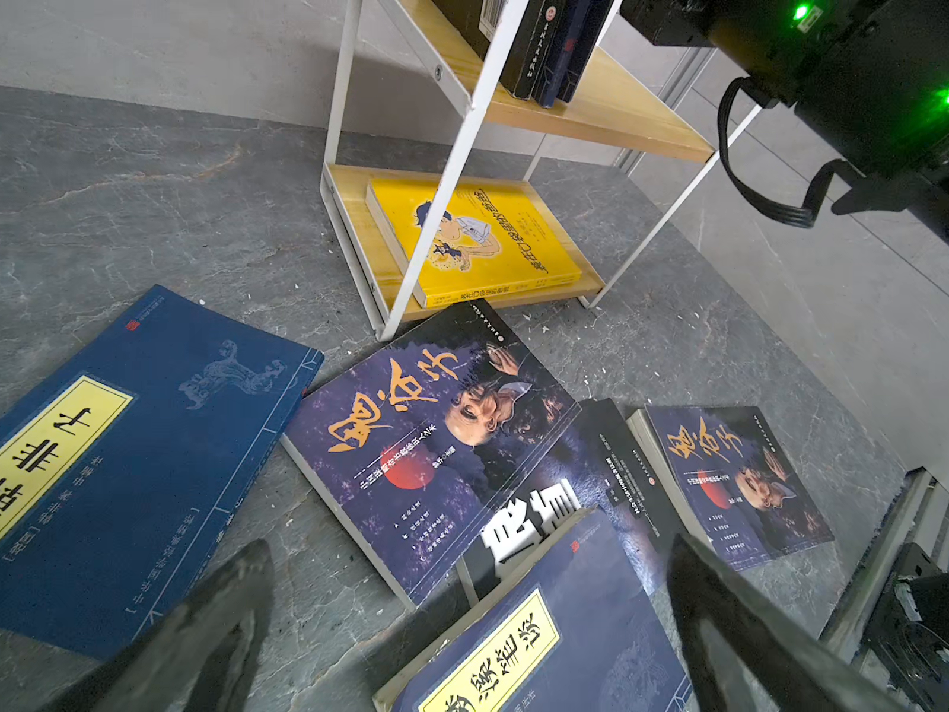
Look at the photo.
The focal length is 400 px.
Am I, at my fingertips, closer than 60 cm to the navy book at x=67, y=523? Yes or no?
yes
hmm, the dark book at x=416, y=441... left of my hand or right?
left
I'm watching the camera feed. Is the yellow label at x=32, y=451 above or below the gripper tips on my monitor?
above
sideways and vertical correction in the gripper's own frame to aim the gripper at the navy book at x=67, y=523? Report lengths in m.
left: 0.208 m, then down: 0.082 m
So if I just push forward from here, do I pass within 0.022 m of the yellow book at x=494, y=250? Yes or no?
no
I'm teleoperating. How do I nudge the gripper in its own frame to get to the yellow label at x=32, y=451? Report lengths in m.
left: 0.237 m, then down: 0.058 m, then forward: 0.103 m
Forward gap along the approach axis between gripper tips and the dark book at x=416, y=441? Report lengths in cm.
16.3 cm
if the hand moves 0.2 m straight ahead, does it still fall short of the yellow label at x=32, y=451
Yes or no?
no
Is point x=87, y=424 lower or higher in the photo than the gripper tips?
higher
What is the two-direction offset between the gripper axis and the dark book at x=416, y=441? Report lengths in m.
left: 0.040 m, then down: 0.101 m
